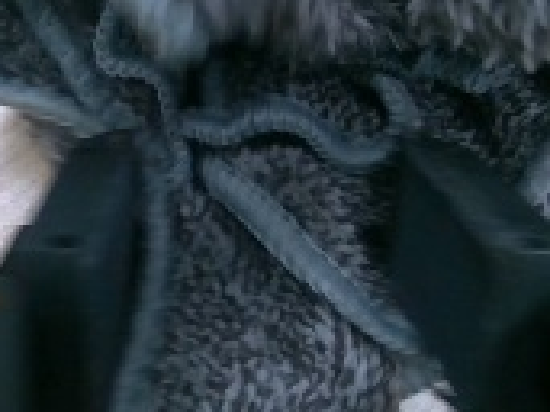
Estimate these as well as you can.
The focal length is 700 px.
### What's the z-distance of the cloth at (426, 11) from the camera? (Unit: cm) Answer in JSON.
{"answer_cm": 7.3}

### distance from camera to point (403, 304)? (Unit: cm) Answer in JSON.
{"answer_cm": 9.1}

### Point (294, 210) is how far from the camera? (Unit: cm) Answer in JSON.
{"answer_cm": 9.6}

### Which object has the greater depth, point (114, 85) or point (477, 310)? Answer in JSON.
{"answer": "point (114, 85)"}

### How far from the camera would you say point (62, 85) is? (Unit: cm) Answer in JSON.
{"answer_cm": 11.0}

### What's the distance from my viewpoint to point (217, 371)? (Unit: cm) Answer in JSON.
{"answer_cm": 9.2}

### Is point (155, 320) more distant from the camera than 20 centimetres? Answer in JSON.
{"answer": false}

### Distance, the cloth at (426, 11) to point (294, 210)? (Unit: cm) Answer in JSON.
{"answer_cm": 3.4}

